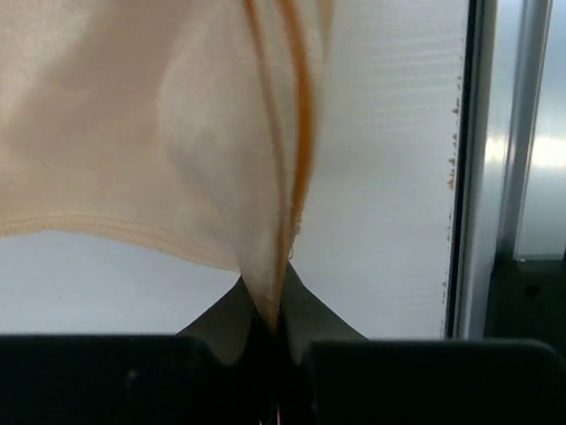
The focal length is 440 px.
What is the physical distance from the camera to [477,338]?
22.3 cm

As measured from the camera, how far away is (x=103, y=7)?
170mm

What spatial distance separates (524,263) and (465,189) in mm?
48

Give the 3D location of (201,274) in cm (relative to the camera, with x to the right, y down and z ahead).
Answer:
(-4.3, 3.3, 22.8)

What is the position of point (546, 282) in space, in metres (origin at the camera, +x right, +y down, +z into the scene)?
(0.122, 0.032, 0.202)

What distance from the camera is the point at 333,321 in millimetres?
89

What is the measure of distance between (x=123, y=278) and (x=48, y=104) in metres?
0.096

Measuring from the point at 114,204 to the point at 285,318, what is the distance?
147 mm

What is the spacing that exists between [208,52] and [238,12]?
0.019 metres

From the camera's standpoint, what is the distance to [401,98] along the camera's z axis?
6.95 inches

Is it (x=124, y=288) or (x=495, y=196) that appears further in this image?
(x=124, y=288)

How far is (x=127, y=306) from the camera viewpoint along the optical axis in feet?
0.804

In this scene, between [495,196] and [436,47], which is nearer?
[436,47]

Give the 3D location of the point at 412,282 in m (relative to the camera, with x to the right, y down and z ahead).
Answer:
(0.064, 0.034, 0.215)

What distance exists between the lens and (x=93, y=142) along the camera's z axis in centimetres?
19.8

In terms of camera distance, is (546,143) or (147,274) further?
(147,274)

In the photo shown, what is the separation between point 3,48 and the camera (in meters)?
0.183

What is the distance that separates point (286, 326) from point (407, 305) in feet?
0.496

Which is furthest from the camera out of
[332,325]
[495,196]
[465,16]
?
[495,196]

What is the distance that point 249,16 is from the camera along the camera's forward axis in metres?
0.164

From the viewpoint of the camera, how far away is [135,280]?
23.6 centimetres

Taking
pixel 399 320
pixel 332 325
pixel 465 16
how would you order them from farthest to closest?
pixel 399 320, pixel 465 16, pixel 332 325

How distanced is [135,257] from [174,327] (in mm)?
49
